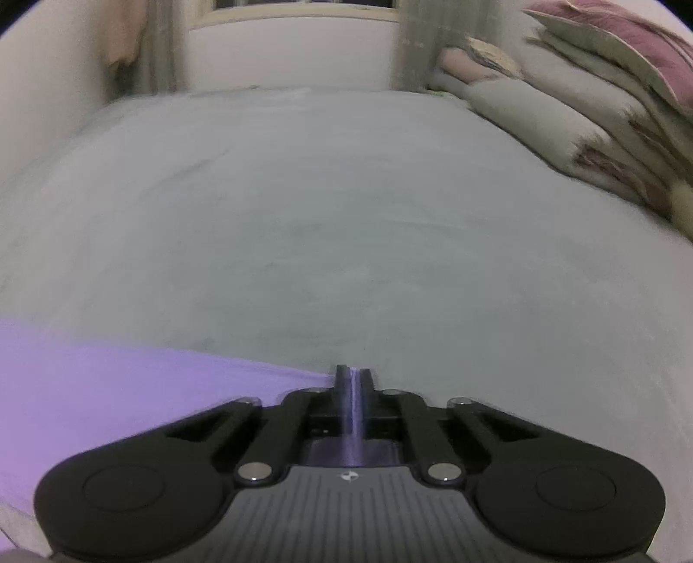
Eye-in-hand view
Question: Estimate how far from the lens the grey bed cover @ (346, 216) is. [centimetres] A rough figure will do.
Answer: 28 cm

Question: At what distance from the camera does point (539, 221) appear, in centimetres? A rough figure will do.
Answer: 32 cm

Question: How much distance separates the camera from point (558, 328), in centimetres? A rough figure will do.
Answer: 20 cm

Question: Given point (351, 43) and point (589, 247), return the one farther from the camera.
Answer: point (351, 43)

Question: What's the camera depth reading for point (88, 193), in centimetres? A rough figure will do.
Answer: 31 cm

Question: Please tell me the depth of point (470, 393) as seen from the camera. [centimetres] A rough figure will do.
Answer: 16 cm

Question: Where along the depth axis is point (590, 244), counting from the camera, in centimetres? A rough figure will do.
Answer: 30 cm

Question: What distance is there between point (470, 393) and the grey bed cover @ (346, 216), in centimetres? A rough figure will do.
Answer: 19 cm

